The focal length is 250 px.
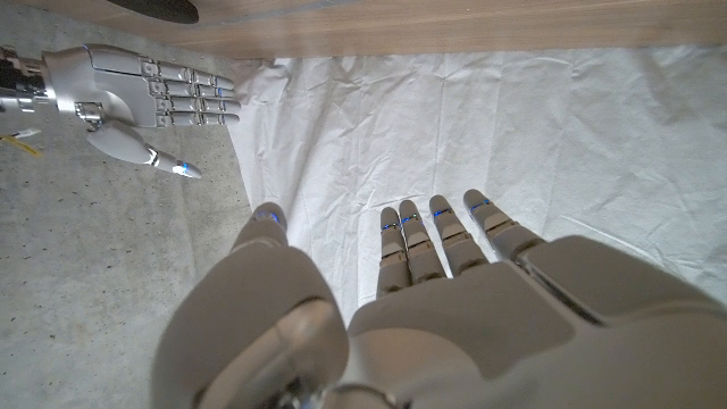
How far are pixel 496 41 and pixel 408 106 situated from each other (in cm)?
20.6

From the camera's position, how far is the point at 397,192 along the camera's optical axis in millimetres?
650

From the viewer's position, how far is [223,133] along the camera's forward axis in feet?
3.057

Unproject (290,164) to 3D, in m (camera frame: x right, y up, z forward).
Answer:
(-0.245, 0.160, 0.828)

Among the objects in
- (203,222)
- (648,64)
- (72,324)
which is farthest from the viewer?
(203,222)

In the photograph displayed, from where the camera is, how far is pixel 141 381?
0.920 meters

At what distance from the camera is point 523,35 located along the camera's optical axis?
39.7cm

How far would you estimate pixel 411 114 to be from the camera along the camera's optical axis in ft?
1.946

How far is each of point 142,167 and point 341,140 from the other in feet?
2.040

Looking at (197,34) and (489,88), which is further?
(197,34)

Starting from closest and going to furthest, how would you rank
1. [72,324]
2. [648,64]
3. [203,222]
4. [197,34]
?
[648,64], [197,34], [72,324], [203,222]

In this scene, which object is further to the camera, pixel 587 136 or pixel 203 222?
pixel 203 222

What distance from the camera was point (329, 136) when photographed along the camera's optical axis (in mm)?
704

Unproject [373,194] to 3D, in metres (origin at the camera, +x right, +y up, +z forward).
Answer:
(0.023, 0.056, 0.682)

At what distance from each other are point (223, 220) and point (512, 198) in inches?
40.27

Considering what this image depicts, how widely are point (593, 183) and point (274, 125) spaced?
85.0 cm

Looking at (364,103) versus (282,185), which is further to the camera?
(282,185)

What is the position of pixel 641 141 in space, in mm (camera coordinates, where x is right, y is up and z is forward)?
(442, 111, 402)

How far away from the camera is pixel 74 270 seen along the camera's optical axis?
695 mm

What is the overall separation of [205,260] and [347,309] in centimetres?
62.1

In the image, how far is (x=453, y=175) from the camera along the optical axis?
57.1 centimetres

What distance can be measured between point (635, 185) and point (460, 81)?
0.344 m

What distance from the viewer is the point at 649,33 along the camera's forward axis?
343 millimetres
